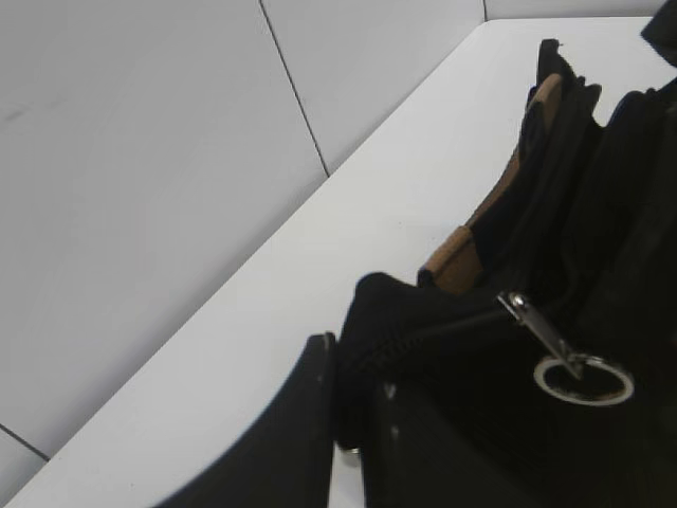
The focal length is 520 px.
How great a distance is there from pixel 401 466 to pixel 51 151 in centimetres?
40.8

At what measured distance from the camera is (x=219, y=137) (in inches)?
19.81

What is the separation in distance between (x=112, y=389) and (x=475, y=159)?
42.4cm

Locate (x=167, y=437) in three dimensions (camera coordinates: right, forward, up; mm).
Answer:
(-133, 399, -151)

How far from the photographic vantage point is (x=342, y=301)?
1.488ft

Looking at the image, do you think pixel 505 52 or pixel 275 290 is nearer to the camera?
pixel 275 290

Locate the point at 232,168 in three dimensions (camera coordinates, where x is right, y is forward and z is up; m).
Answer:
(-0.110, 0.524, 0.071)

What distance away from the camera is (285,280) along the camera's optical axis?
49.0 cm

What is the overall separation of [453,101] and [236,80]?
0.922 ft

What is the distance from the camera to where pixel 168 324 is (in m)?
0.514

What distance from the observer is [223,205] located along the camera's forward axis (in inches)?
20.80

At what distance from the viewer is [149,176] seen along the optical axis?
0.459 metres

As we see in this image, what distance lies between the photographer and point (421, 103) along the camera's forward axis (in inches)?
26.05

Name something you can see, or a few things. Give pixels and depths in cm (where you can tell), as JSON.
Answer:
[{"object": "pale wall", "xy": [128, 159], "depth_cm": 44.2}, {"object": "silvery slider", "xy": [518, 307]}, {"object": "zipper", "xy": [444, 329]}]

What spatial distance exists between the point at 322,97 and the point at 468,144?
6.77 inches

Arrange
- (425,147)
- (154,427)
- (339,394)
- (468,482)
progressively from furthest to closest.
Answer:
1. (425,147)
2. (154,427)
3. (339,394)
4. (468,482)

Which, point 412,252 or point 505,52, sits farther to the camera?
point 505,52

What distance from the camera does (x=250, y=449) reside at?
0.244 feet
